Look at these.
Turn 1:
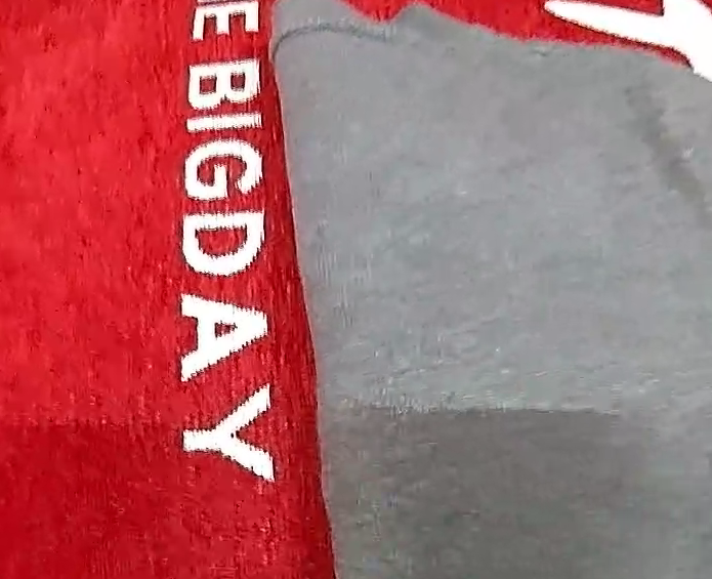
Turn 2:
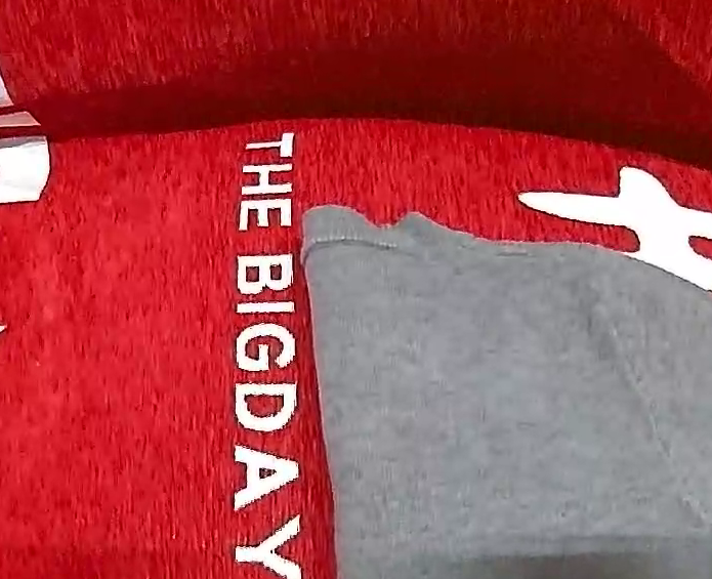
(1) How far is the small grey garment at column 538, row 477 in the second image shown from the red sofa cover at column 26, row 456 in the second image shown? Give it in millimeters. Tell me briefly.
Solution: Somewhere around 300mm.
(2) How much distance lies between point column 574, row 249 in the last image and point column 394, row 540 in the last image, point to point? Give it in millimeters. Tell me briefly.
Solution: Somewhere around 188mm.
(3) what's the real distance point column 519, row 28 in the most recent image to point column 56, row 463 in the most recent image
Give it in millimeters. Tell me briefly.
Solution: About 381mm apart.
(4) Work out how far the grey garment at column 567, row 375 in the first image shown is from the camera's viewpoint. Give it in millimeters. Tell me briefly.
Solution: The grey garment at column 567, row 375 in the first image shown sits about 187mm away.
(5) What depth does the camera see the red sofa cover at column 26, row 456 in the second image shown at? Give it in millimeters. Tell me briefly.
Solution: Estimated at 345mm.
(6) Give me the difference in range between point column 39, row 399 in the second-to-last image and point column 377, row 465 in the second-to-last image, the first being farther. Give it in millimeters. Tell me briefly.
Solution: I'd say 63mm.
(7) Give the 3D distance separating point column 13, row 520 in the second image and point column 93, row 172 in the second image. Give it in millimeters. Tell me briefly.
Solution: It comes to 263mm.
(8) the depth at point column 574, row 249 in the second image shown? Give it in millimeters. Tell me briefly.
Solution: Depth: 338mm.
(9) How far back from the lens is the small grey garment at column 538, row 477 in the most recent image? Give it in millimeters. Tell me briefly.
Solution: It's about 267mm away.
